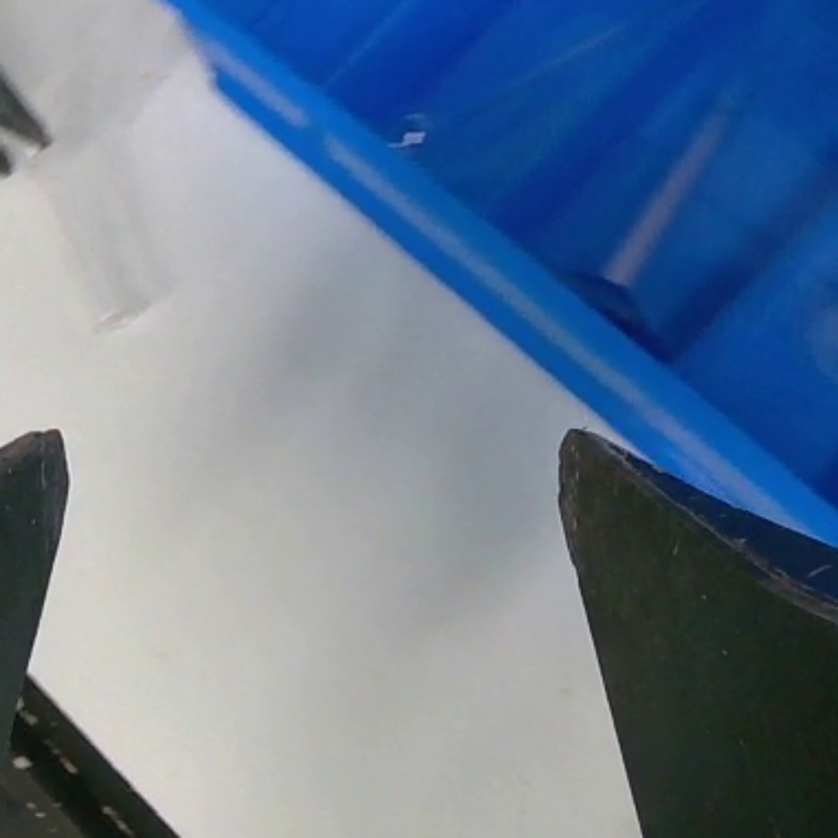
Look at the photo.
Input: how much further does the gripper need to advance to be level with the blue divided tray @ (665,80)
Output: Roughly 21 centimetres
Input: Please report the left/right offset of the blue divided tray from the gripper.
Output: 14 centimetres right
